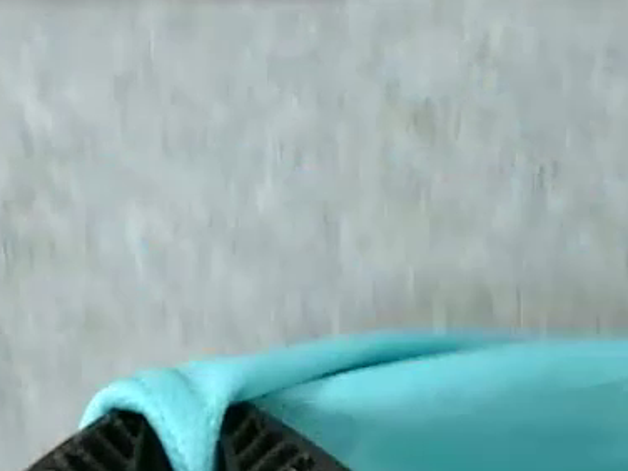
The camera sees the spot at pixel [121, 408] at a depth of 12.2 centimetres.
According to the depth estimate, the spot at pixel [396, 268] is 24.3 centimetres from the camera.
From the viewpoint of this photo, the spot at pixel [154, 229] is 24.7 centimetres away.
